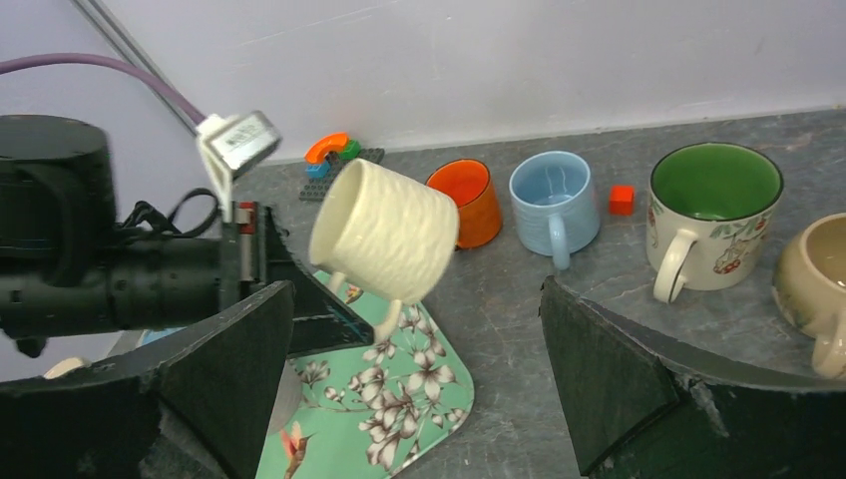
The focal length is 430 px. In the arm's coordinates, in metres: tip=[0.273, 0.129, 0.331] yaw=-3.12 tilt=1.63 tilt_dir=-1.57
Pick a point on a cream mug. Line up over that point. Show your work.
Cream mug: at (386, 225)
Spot straight below the gripper: below the picture
Error right in the picture ≈ -0.054 m
Error up in the picture ≈ 0.127 m
Picture right, in the arm's axes = (cos(yaw), sin(yaw)) = (cos(-3.12), sin(-3.12)) = (-1.000, -0.022)
Picture up, in the arm's axes = (-sin(yaw), cos(yaw)) = (0.022, -1.000)
Move = error right × picture right + error up × picture up = -0.054 × (-1.000, -0.022) + 0.127 × (0.022, -1.000) = (0.057, -0.126) m
Goal = tip + move = (0.273, 0.129) + (0.057, -0.126) = (0.330, 0.003) m
Length of the move = √(0.057² + (-0.126)²) = 0.138 m
Lined up to begin with (within 0.02 m)? 0.138 ≥ 0.02, so no
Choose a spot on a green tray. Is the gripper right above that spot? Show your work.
Green tray: at (389, 393)
Spot straight below the gripper: below the picture
Error right in the picture ≈ -0.152 m
Error up in the picture ≈ 0.113 m
Picture right, in the arm's axes = (cos(yaw), sin(yaw)) = (cos(-3.12), sin(-3.12)) = (-1.000, -0.022)
Picture up, in the arm's axes = (-sin(yaw), cos(yaw)) = (0.022, -1.000)
Move = error right × picture right + error up × picture up = -0.152 × (-1.000, -0.022) + 0.113 × (0.022, -1.000) = (0.154, -0.110) m
Goal = tip + move = (0.273, 0.129) + (0.154, -0.110) = (0.427, 0.019) m
Length of the move = √(0.154² + (-0.110)²) = 0.189 m
Lined up (within 0.02 m)? 0.189 ≥ 0.02, so no
